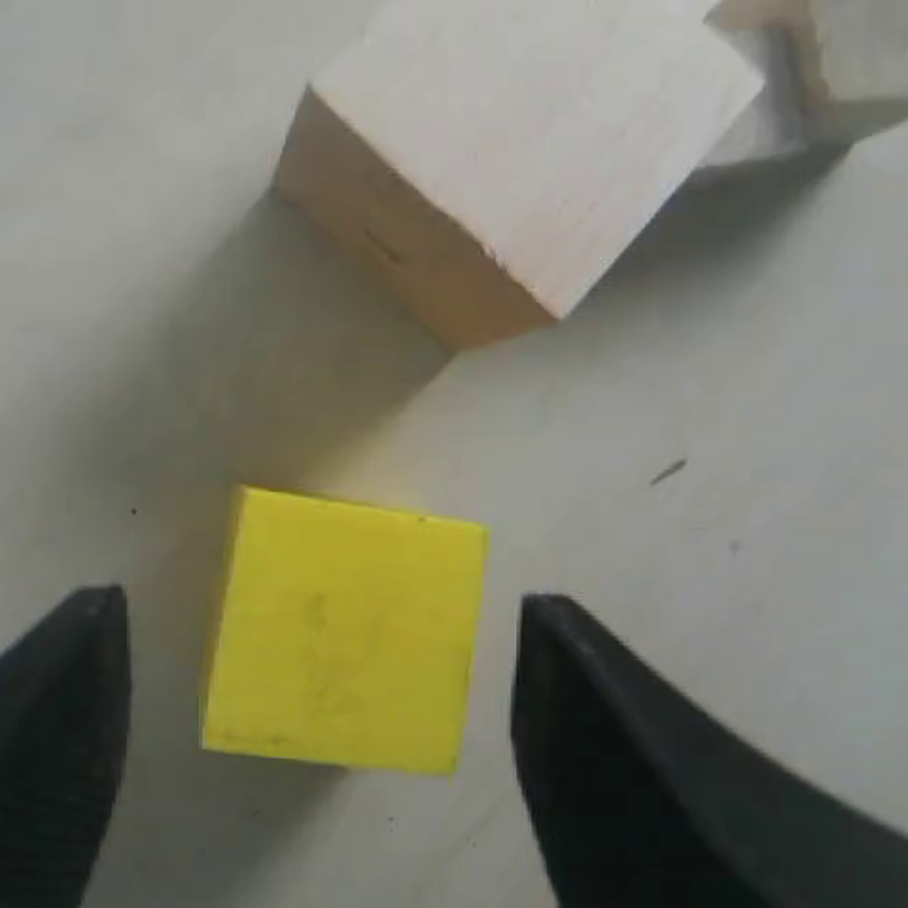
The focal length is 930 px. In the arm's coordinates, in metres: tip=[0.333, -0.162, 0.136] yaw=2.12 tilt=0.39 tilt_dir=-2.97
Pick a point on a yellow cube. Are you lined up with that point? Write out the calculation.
Yellow cube: at (347, 630)
Spot straight below the gripper: (270, 556)
Error right in the image ≈ 0.016 m
Error up in the image ≈ -0.017 m
Image right, in the arm's axes = (cos(yaw), sin(yaw)) = (cos(2.12), sin(2.12)) = (-0.522, 0.853)
Image up, in the arm's axes = (-sin(yaw), cos(yaw)) = (-0.853, -0.522)
Move = error right × image right + error up × image up = 0.016 × (-0.522, 0.853) + (-0.017) × (-0.853, -0.522) = (0.006, 0.023) m
Target = tip + move = (0.333, -0.162) + (0.006, 0.023) = (0.339, -0.139) m
Distance to move = √(0.006² + 0.023²) = 0.024 m
Lined up (within 0.02 m)? 0.024 ≥ 0.02, so no
